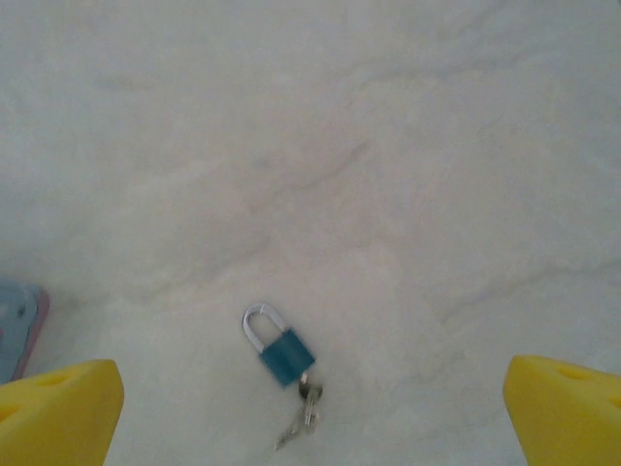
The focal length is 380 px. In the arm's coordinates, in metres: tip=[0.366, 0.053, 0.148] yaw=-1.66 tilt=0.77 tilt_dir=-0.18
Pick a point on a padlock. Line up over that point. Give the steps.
Padlock: at (287, 358)
Where the gripper would land: (291, 366)
Offset right in the image ≈ -0.001 m
Offset up in the image ≈ 0.004 m
Image right, in the arm's axes = (cos(yaw), sin(yaw)) = (cos(-1.66), sin(-1.66)) = (-0.089, -0.996)
Image up, in the arm's axes = (-sin(yaw), cos(yaw)) = (0.996, -0.089)
Move = offset right · image right + offset up · image up = -0.001 · (-0.089, -0.996) + 0.004 · (0.996, -0.089) = (0.004, 0.001) m
Goal = tip + move = (0.366, 0.053) + (0.004, 0.001) = (0.370, 0.054) m
Distance to move = √(0.004² + 0.001²) = 0.004 m
Already lined up (within 0.02 m)? 0.004 < 0.02, so yes
